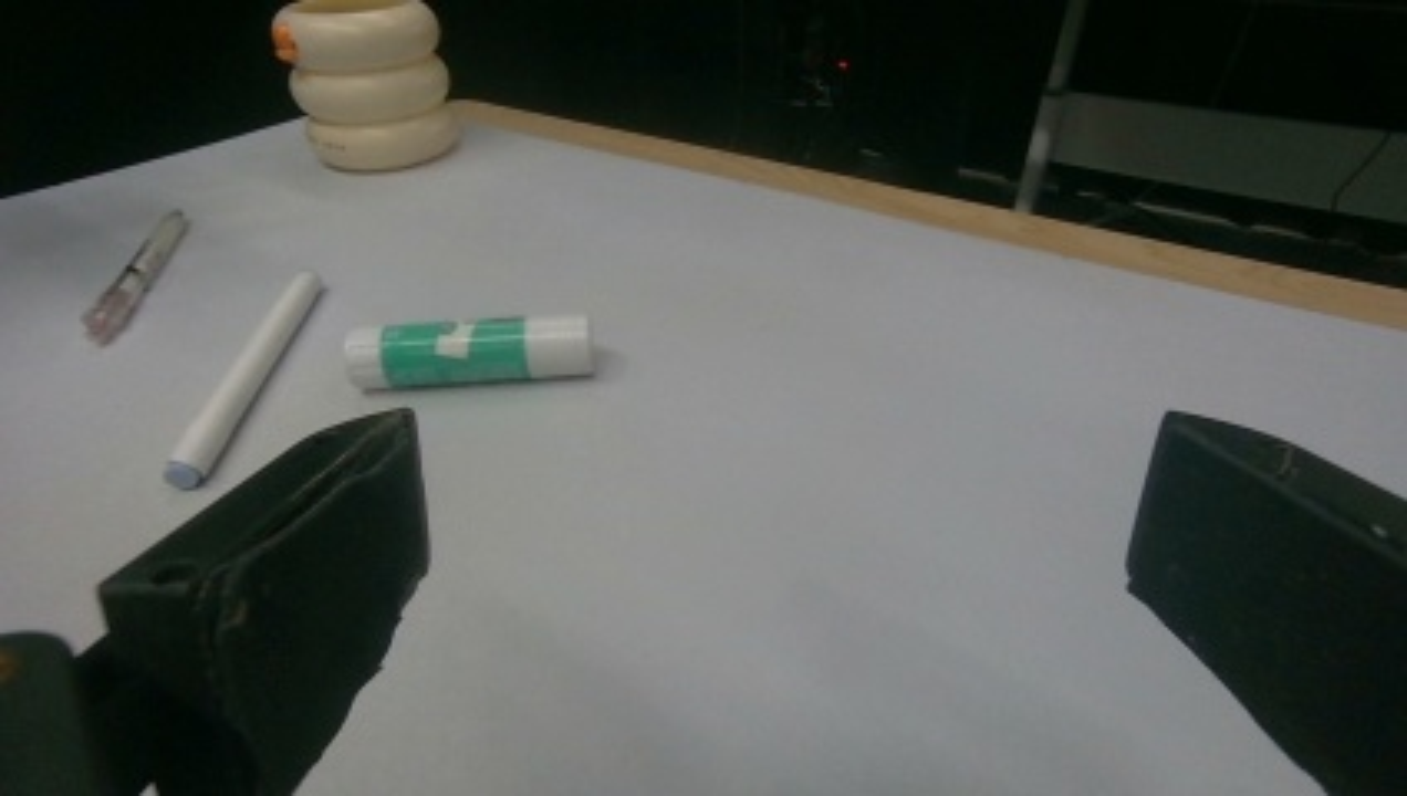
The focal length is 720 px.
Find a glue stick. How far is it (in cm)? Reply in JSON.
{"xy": [506, 349], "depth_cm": 28.5}
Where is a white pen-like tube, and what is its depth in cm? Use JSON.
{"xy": [214, 426], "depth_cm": 26.2}
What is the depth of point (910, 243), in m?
0.396
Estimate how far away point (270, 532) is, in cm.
6.1
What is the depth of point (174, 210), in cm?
45.3
